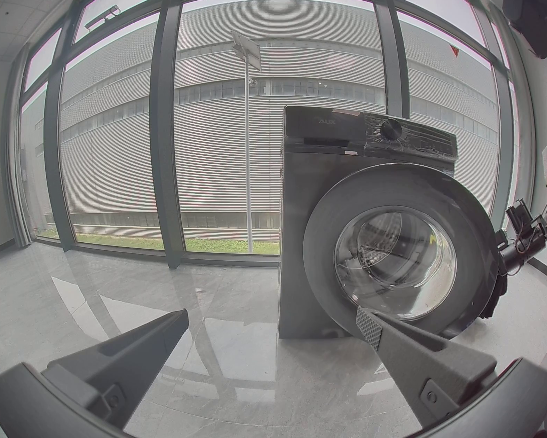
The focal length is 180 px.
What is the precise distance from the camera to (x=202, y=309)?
2.667ft

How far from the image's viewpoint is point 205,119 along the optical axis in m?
1.01

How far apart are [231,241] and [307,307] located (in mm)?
790

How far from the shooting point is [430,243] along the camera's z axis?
0.52m

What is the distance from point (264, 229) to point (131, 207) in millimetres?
1069

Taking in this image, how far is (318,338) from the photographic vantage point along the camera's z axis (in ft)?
2.13

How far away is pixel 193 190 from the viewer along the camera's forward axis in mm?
1145

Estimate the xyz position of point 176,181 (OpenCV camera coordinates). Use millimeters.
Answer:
(-657, -256, 1116)

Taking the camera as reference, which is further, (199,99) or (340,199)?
(199,99)

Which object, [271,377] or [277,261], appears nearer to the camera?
[271,377]

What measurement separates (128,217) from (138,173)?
0.38 m

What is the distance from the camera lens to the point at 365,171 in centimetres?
42.2

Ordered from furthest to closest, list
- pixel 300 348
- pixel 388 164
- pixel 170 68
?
pixel 170 68 → pixel 300 348 → pixel 388 164

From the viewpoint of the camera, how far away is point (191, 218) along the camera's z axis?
1204mm

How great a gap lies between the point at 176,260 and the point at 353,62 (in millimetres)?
1774

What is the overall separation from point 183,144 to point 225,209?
20.39 inches

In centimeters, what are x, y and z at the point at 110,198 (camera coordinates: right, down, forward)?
(-134.3, -17.0, 116.3)

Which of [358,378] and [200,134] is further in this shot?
[200,134]

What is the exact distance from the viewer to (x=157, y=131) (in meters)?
0.88

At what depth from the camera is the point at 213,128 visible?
1.03 m

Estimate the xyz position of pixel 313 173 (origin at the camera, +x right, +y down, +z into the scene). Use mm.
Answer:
(105, -117, 458)

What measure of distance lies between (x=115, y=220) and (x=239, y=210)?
43.99 inches

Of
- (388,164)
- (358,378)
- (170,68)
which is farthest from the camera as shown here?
(170,68)
